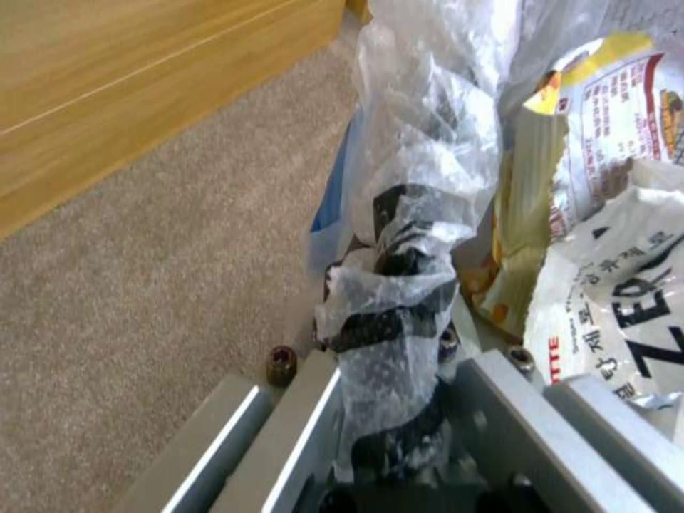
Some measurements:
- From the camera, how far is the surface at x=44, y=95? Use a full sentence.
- The surface at x=44, y=95 appears at a camera distance of 30.8 cm.
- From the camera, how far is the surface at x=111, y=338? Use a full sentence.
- The surface at x=111, y=338 appears at a camera distance of 33.5 cm.
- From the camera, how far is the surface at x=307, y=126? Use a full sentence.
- The surface at x=307, y=126 appears at a camera distance of 53.2 cm.
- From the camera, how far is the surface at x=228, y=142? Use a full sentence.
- The surface at x=228, y=142 appears at a camera distance of 47.3 cm.
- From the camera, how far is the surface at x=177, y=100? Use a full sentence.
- The surface at x=177, y=100 appears at a camera distance of 42.6 cm.
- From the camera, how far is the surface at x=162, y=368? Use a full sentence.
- The surface at x=162, y=368 appears at a camera distance of 33.9 cm.
